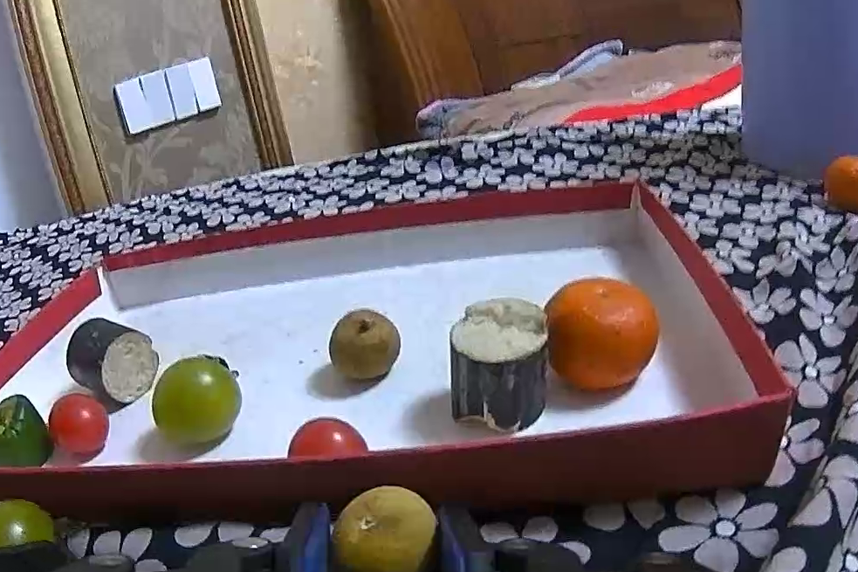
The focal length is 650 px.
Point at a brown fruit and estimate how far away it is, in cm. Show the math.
Pixel: (366, 344)
Edges: (329, 344), (400, 344)
Apparent size = 400 - 329 = 71 px
True size ~ 2.8 cm
Depth = focal length * true size / apparent size = 650 * 2.8 / 71 = 25.6 cm
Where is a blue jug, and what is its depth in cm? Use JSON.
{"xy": [831, 88], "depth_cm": 36.1}
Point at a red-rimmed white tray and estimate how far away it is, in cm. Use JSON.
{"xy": [259, 297], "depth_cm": 35.5}
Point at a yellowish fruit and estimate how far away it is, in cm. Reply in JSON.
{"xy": [385, 529], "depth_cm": 12.9}
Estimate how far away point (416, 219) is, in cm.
34.0
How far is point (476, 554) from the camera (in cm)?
10.7
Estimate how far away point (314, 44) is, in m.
1.163
